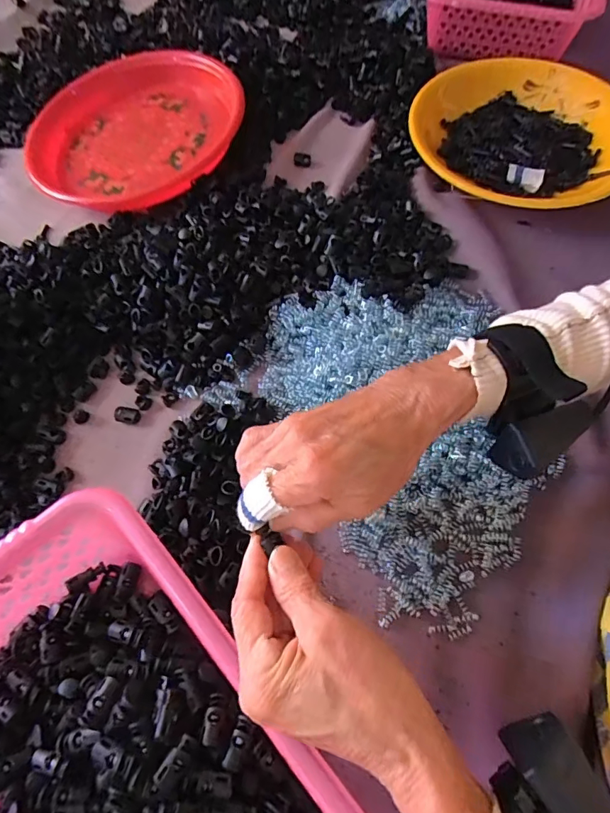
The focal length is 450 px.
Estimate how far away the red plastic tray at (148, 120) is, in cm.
52.3
